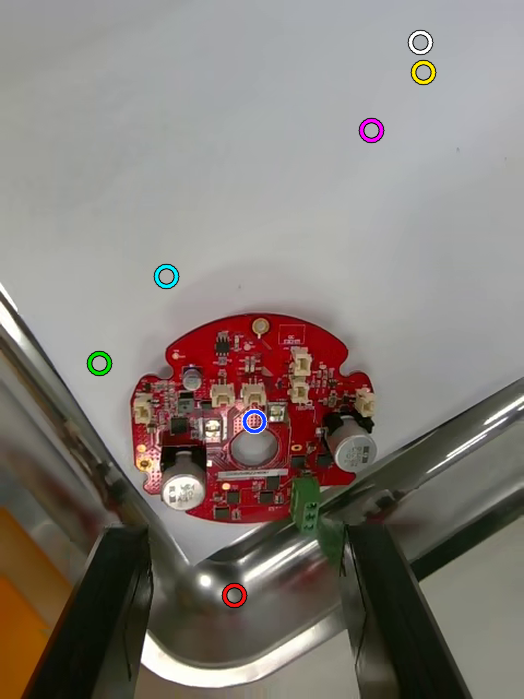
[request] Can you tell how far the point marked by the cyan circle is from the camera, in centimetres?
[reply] About 15.7 centimeters
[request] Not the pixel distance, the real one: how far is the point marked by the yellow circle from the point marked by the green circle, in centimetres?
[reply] About 16.0 centimeters
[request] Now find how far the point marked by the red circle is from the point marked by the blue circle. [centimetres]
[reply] About 7.6 centimeters
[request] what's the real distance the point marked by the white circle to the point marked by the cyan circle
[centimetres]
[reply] About 12.5 centimeters
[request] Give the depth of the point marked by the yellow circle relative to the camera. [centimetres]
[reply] About 15.4 centimeters
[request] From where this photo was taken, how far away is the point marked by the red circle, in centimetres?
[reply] About 17.4 centimeters
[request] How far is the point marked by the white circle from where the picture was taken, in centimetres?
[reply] About 15.2 centimeters
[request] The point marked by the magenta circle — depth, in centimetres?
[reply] About 15.6 centimeters
